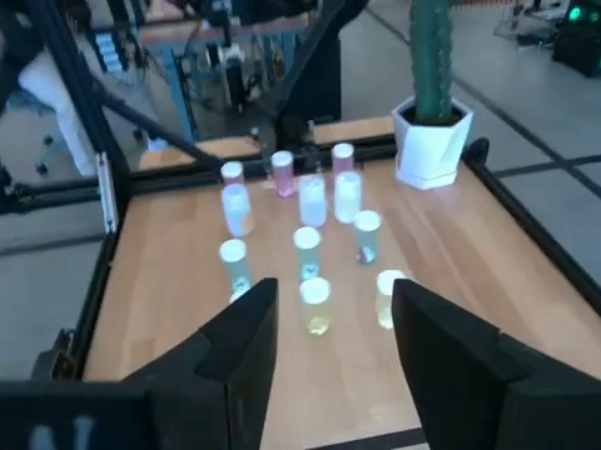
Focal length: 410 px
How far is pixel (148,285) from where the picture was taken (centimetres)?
66 centimetres
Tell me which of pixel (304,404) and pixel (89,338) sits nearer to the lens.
Pixel (304,404)
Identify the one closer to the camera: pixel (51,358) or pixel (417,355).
Pixel (417,355)
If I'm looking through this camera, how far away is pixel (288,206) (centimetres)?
55 centimetres
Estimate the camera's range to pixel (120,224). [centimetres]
79 centimetres
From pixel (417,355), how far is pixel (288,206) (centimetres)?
47 centimetres
